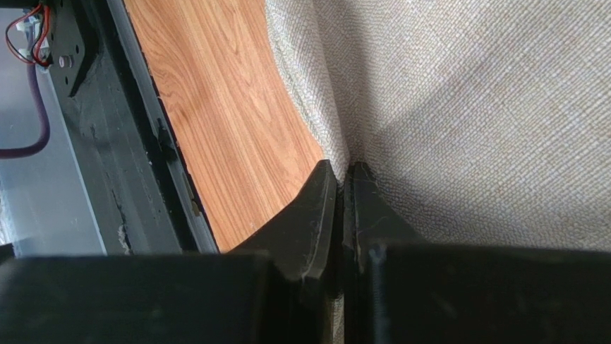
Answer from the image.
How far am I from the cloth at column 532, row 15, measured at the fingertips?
75 mm
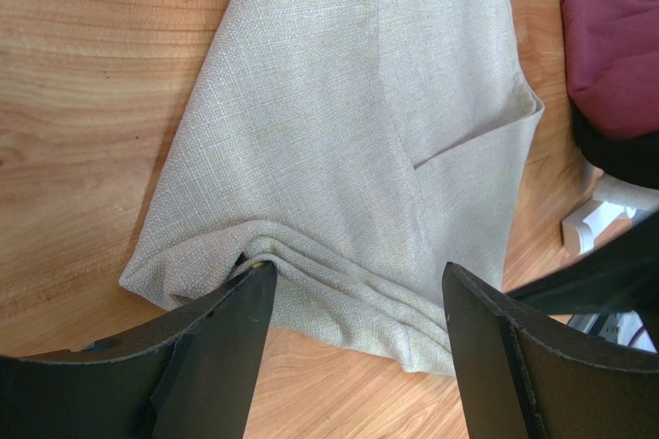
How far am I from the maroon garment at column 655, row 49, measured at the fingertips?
386 mm
